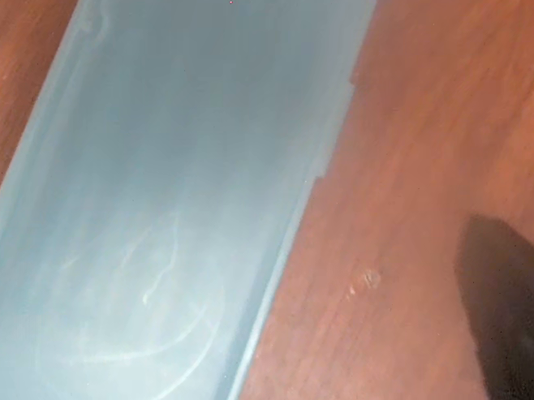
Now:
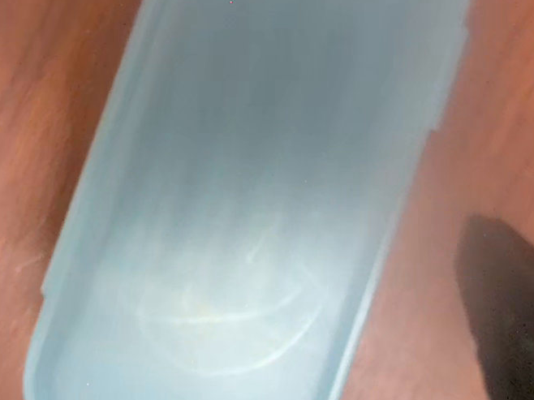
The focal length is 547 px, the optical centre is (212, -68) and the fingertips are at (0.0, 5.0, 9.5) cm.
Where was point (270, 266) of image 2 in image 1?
[165, 305]
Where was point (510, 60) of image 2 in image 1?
[395, 114]
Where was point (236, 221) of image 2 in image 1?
[135, 261]
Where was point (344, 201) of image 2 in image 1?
[237, 243]
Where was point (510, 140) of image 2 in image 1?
[395, 188]
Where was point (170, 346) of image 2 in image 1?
[64, 384]
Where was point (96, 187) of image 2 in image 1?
[4, 225]
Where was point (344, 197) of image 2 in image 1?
[237, 239]
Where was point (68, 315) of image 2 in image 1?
out of view
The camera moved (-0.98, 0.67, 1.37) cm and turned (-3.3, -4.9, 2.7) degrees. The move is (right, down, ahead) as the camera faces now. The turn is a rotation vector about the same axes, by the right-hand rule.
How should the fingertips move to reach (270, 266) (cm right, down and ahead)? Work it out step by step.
Match in image 1: (165, 305)
Lens distortion: small
Without the rotation = (165, 305) rotated by (3.3, 4.9, -2.7) degrees = (229, 260)
Parallax in x = 229 - 270 = -41 px
Pixels from centre = 229 - 212 = 17 px
Depth = (focal length × move right - pixels from centre × move ahead) / parallax = (547 × (-0.98) - 17 × 1.37) / (-41) = (-536.06 - 23.29) / (-41) = -559.35 / (-41) = 13.6 cm
Right of the camera ≈ 1.5 cm
Down from the camera ≈ 7.8 cm
From the fingertips = (right, down, depth) - fingertips = (1.5, 7.8, 13.6) - (0.0, 5.0, 9.5) = (1.5, 2.8, 4.1) cm
Between the fingers? no
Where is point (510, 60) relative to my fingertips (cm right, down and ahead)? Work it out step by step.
Match in image 1: (395, 114)
Lens distortion: small
Without the rotation = (395, 114) rotated by (3.3, 4.9, -2.7) degrees = (453, 75)
Parallax in x = 453 - 510 = -57 px
Pixels from centre = 453 - 212 = 241 px
Depth = (focal length × move right - pixels from centre × move ahead) / parallax = (547 × (-0.98) - 241 × 1.37) / (-57) = (-536.06 - 330.17) / (-57) = -866.23 / (-57) = 15.2 cm
Right of the camera ≈ 8.3 cm
Down from the camera ≈ 3.3 cm
From the fingertips = (right, down, depth) - fingertips = (8.3, 3.3, 15.2) - (0.0, 5.0, 9.5) = (8.3, -1.7, 5.7) cm
Between the fingers? no
